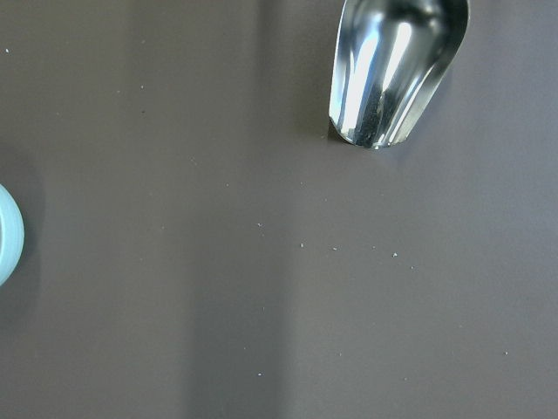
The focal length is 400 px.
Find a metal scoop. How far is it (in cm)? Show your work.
Location: (397, 61)
Opposite edges: (333, 63), (443, 77)
Size in the image = sqrt((443 - 333)^2 + (77 - 63)^2) = 111 px
Physical size ≈ 8.8 cm
Depth = focal length * physical size / size in the image = 400 * 8.8 / 111 = 31.7 cm
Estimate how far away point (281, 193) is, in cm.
35.8
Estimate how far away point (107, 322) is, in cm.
37.6
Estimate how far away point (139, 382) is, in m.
0.371
